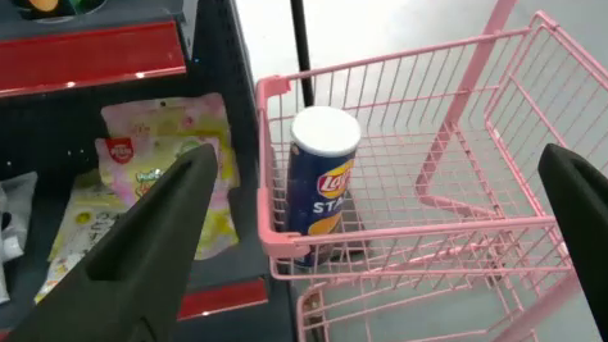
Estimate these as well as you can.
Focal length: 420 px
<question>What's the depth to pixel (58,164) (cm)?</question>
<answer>80.9 cm</answer>
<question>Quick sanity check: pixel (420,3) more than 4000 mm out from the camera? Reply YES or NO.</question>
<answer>NO</answer>
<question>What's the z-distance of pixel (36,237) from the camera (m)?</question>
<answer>0.739 m</answer>
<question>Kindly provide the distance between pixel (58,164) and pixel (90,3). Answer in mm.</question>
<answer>552 mm</answer>
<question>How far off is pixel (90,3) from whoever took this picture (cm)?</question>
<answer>34.9 cm</answer>
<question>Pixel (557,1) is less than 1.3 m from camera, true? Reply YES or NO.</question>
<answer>NO</answer>
